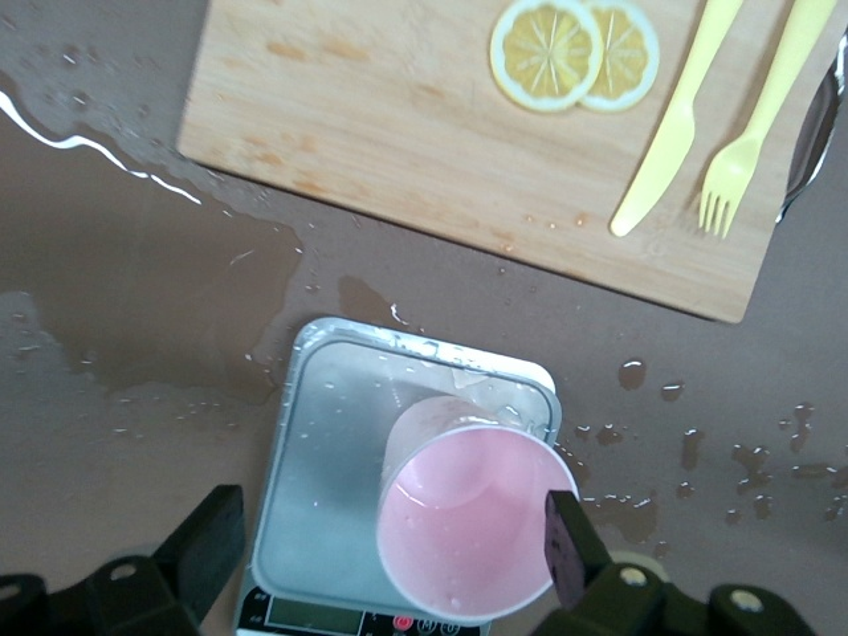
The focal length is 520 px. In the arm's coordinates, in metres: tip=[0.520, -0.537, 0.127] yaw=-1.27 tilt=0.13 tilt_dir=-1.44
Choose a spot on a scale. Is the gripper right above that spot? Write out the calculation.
Scale: at (331, 449)
Going straight down, the gripper lands at: (388, 465)
Offset right in the image ≈ -0.026 m
Offset up in the image ≈ -0.013 m, ignoring height (the point only appears above the landing spot because of the viewpoint)
Image right, in the arm's axes = (cos(yaw), sin(yaw)) = (cos(-1.27), sin(-1.27)) = (0.296, -0.955)
Image up, in the arm's axes = (-sin(yaw), cos(yaw)) = (0.955, 0.296)
Move = offset right · image right + offset up · image up = -0.026 · (0.296, -0.955) + (-0.013) · (0.955, 0.296) = (-0.020, 0.021) m
Target = tip + move = (0.520, -0.537) + (-0.020, 0.021) = (0.500, -0.516) m
Length of the move = √((-0.020)² + 0.021²) = 0.029 m
Lined up (within 0.02 m)? 0.029 ≥ 0.02, so no
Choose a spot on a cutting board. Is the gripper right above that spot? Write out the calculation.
Cutting board: at (398, 146)
Going straight down, the gripper lands at: (388, 465)
Offset right in the image ≈ 0.013 m
Offset up in the image ≈ 0.143 m
Image right, in the arm's axes = (cos(yaw), sin(yaw)) = (cos(-1.27), sin(-1.27)) = (0.296, -0.955)
Image up, in the arm's axes = (-sin(yaw), cos(yaw)) = (0.955, 0.296)
Move = offset right · image right + offset up · image up = 0.013 · (0.296, -0.955) + 0.143 · (0.955, 0.296) = (0.140, 0.030) m
Target = tip + move = (0.520, -0.537) + (0.140, 0.030) = (0.660, -0.507) m
Length of the move = √(0.140² + 0.030²) = 0.143 m
Lined up (within 0.02 m)? 0.143 ≥ 0.02, so no
